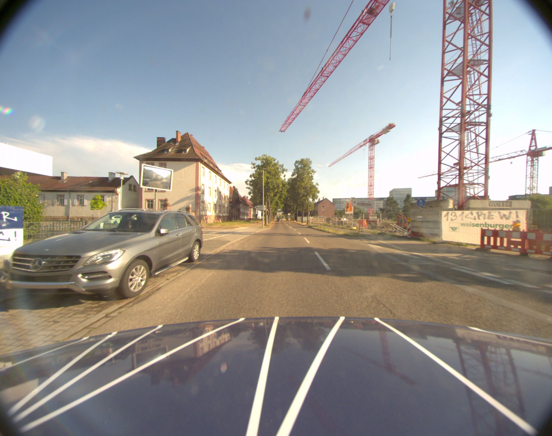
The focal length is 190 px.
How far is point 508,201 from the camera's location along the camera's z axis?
41.0 ft

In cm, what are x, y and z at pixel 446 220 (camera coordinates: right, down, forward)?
(982, 1, 1122)

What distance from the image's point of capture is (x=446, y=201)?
1343 cm

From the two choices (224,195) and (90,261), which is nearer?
(90,261)

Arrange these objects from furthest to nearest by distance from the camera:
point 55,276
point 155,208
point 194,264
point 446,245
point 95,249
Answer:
point 155,208, point 446,245, point 194,264, point 95,249, point 55,276

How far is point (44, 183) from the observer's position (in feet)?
120

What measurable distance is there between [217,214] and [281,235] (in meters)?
32.1

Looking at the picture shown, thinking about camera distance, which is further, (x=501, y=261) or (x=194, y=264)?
(x=501, y=261)

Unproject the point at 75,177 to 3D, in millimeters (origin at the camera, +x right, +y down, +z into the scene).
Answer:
(-39680, -8497, 38144)

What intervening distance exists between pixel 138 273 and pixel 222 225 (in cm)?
2581

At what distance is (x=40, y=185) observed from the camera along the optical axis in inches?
1233

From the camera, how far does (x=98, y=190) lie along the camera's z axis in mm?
34441

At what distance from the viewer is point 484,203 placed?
12481mm

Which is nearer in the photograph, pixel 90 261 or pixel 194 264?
pixel 90 261

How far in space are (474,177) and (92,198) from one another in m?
52.4

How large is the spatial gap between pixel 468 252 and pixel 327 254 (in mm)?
6823

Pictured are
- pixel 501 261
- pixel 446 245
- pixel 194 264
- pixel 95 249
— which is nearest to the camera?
pixel 95 249

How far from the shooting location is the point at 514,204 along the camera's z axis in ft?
40.9

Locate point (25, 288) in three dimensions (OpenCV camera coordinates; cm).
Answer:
(-370, 100, 285)

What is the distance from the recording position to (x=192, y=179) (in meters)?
34.7

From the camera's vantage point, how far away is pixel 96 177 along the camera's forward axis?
38.0 meters

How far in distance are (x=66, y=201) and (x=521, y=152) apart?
462 ft

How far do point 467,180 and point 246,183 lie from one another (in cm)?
2808
